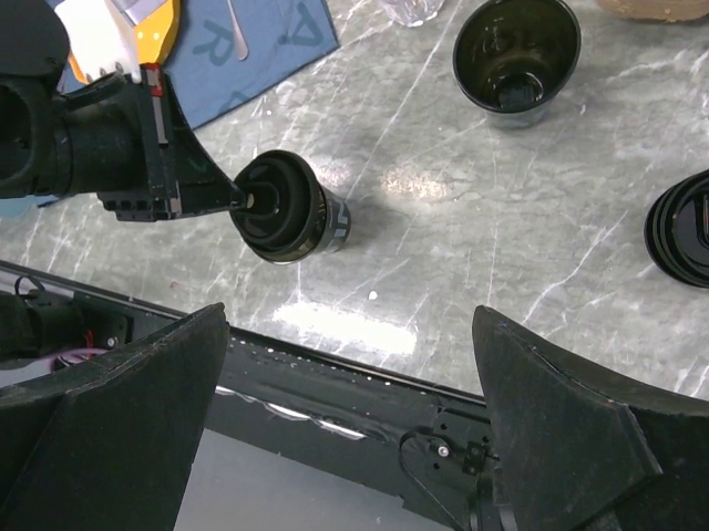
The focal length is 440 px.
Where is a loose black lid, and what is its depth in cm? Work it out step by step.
Pixel: (681, 227)
Edge pixels: (676, 185), (676, 279)
Size in pixels = 279 - 185 = 94 px
True size ~ 7.4 cm
Depth = focal length * true size / size in pixels = 440 * 7.4 / 94 = 34.6 cm
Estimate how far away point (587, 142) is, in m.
0.388
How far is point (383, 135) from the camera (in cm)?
45.5
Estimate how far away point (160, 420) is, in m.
0.102
